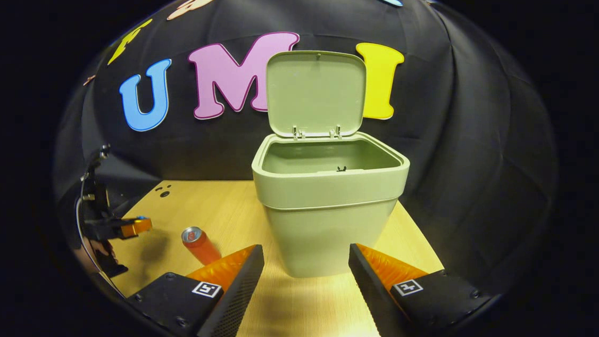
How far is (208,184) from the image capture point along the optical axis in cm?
69.8

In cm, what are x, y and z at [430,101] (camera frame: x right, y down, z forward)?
(46.1, -27.6, 42.5)

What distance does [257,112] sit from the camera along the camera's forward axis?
49.4 cm

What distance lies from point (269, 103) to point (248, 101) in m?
0.21

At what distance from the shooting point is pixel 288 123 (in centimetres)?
32.3

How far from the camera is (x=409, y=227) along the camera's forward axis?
39.7 centimetres

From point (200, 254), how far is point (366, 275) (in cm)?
35.5

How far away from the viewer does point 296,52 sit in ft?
0.79

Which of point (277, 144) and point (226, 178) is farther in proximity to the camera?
point (226, 178)

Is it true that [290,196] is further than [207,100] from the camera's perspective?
No

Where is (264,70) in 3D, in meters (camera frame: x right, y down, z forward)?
(-0.103, -0.320, 0.408)

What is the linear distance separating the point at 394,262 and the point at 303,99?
1.022 ft

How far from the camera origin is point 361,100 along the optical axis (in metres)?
0.30

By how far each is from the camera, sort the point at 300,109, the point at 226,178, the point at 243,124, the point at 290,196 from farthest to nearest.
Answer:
the point at 226,178 → the point at 243,124 → the point at 300,109 → the point at 290,196

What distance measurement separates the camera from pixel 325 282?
0.28m

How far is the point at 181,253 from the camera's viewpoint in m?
0.33

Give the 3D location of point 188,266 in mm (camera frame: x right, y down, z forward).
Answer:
(-292, 281, 298)

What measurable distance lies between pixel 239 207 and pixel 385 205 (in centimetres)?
49.1

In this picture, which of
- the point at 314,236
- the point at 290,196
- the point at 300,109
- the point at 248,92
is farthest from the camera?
the point at 248,92

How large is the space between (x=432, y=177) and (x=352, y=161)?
1.527 feet

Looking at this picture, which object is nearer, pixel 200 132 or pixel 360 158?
pixel 360 158

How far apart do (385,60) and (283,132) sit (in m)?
0.41

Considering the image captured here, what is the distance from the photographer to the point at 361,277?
0.303 feet
